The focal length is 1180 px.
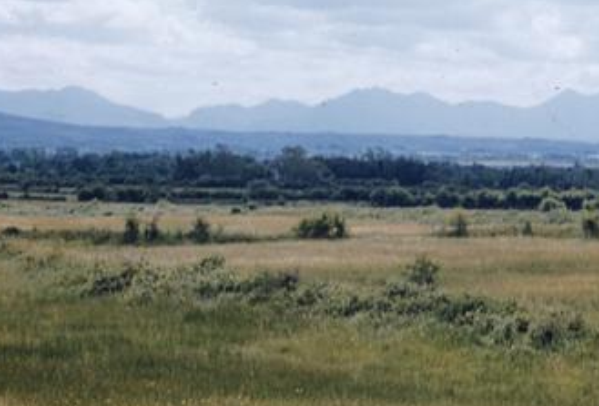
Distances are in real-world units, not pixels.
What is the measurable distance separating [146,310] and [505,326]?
29.8ft

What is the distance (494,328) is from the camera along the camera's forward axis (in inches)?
903

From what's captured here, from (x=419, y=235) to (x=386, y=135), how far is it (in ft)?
63.7

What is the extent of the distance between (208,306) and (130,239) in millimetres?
15944

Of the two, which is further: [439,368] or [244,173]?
[244,173]

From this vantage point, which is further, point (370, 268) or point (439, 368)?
point (370, 268)

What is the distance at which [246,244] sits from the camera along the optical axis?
134 ft

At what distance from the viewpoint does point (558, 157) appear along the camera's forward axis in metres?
56.4

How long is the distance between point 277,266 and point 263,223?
54.5 ft

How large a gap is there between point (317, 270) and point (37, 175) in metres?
37.4

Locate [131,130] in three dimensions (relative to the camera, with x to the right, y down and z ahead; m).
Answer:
(-10.10, -4.42, 72.16)

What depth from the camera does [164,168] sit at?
60.9 m

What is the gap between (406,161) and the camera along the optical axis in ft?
192

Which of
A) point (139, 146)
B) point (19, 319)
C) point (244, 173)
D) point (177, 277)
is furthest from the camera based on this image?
point (139, 146)

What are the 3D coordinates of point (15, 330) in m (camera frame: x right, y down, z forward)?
(-5.74, 2.58, 24.35)

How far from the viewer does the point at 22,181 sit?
66809 mm

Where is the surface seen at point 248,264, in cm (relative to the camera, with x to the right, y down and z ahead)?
(-146, 179, 3421)

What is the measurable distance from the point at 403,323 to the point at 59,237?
63.9ft

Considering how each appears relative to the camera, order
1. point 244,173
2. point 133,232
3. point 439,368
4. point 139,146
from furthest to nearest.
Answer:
point 139,146 > point 244,173 > point 133,232 > point 439,368

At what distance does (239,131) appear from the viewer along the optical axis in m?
59.5

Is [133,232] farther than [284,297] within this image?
Yes

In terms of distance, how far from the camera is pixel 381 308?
85.5 ft

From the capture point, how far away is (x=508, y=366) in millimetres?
20383
